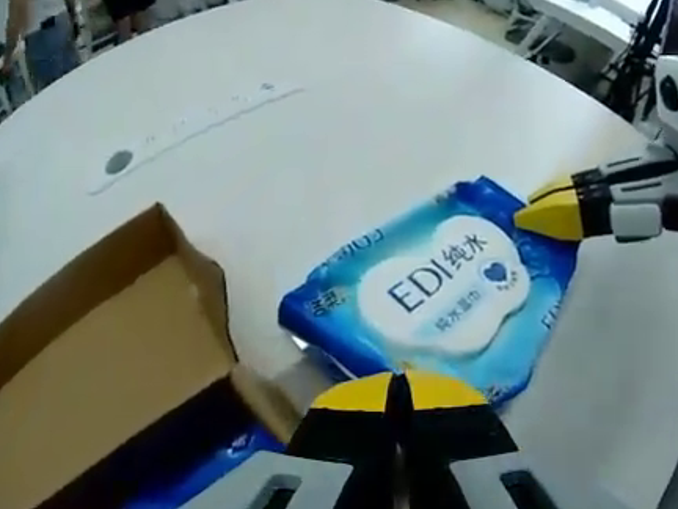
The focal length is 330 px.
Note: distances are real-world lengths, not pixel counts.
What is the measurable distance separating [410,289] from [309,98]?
0.977 ft

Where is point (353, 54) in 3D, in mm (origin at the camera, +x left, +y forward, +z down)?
(-12, 450, -309)

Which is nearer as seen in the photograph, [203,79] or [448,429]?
[448,429]

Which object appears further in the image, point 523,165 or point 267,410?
point 523,165

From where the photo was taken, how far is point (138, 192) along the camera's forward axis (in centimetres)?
29.0

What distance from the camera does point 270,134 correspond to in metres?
0.332

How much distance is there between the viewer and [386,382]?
0.346ft

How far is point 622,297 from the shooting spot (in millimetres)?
213

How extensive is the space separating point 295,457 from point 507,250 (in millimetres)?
174

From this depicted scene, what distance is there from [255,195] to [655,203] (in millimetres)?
296

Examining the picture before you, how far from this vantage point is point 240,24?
0.564 meters

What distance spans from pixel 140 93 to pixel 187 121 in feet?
0.547

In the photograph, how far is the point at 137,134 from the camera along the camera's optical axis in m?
0.346

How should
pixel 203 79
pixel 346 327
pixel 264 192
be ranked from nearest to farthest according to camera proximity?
pixel 346 327 → pixel 264 192 → pixel 203 79

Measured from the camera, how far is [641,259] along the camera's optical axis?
232mm

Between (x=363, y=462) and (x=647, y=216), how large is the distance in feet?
0.593

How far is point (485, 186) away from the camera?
0.696ft

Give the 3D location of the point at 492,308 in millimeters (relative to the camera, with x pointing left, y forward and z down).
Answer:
(-81, 164, 31)

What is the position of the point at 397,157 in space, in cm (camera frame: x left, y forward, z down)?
(-5.6, 30.9, -9.4)

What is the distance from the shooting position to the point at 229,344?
0.381 feet

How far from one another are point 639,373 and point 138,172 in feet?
1.682

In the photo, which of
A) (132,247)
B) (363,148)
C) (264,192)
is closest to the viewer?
(132,247)

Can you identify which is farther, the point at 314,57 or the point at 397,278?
the point at 314,57
